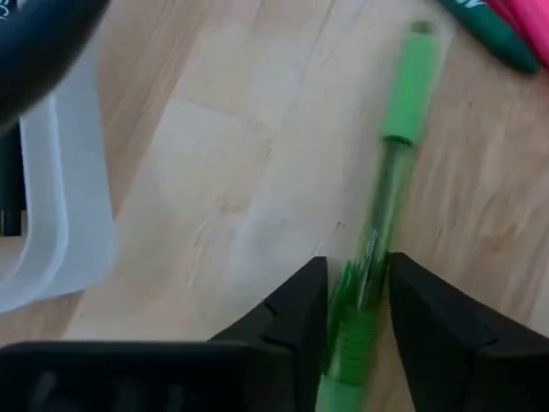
A curtain drawn sideways across the camera's view hides the green pen near 355,302 sooner than the black pen near 7,193. Was it drawn from the left or right? Answer: right
Suppose a straight sweep across the picture passes the green pen near 355,302 and then the black pen near 7,193. Does it end on the left or right side? Answer: left
